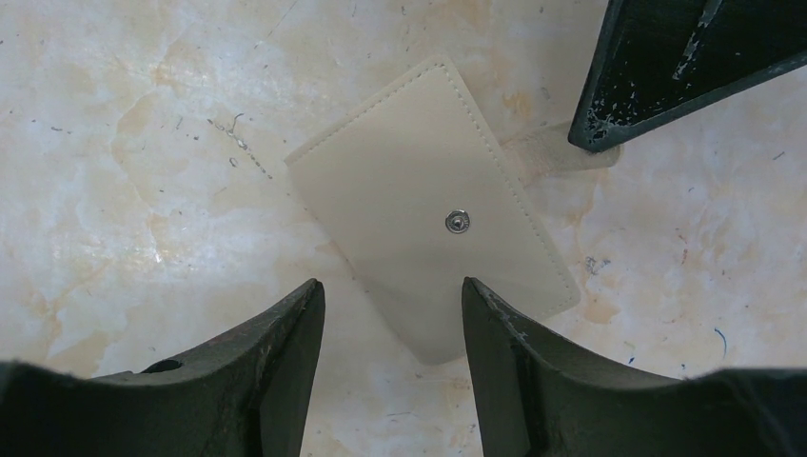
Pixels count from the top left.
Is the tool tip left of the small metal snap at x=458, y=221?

yep

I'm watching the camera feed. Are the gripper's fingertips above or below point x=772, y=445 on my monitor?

above

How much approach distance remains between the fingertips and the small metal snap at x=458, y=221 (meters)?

0.021 meters

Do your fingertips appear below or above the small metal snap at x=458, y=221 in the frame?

below

